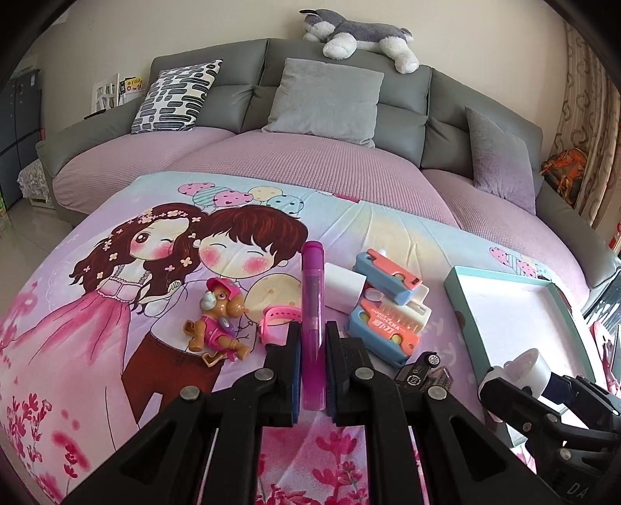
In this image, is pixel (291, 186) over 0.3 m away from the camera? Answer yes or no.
Yes.
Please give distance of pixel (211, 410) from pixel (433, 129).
1.143 m.
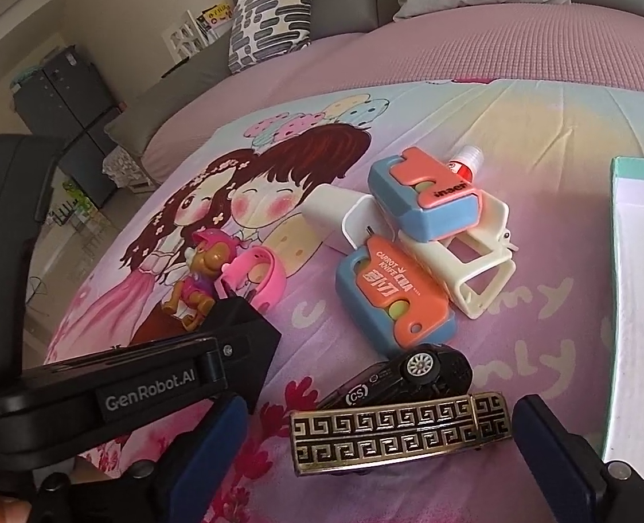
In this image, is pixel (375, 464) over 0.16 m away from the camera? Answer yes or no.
No.
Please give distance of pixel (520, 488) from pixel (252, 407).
0.126 m.
